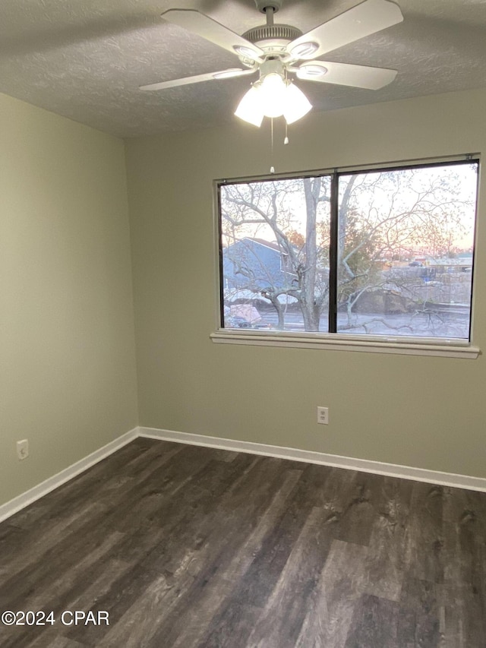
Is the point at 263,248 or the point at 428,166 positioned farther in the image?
the point at 263,248

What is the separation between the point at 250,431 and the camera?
3.46 metres

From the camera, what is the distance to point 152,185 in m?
3.50

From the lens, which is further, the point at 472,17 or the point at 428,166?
the point at 428,166

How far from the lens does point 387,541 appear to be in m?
2.36

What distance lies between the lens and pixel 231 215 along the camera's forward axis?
3400 millimetres

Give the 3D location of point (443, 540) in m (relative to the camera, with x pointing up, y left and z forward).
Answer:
(-1.14, -1.05, 2.36)

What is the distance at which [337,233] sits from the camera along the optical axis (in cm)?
309

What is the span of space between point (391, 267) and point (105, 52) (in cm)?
206

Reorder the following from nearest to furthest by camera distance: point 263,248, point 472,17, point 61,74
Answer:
point 472,17 → point 61,74 → point 263,248

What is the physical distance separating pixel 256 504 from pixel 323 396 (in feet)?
2.96

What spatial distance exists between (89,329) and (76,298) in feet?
0.87

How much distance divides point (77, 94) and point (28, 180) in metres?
0.59

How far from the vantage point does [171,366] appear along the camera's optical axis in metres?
3.67

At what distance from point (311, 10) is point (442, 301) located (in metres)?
1.88

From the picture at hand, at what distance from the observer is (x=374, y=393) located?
307cm

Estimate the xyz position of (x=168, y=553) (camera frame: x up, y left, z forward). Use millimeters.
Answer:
(-1168, 377, 2287)

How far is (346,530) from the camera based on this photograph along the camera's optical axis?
2457 mm

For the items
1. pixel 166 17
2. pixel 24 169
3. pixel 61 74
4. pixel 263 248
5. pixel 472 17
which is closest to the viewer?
pixel 166 17

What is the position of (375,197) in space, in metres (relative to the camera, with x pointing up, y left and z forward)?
(0.84, -0.88, 2.98)

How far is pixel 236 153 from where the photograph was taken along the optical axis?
10.6 feet

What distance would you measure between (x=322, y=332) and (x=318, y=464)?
0.96 metres

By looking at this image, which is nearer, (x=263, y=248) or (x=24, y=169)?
(x=24, y=169)
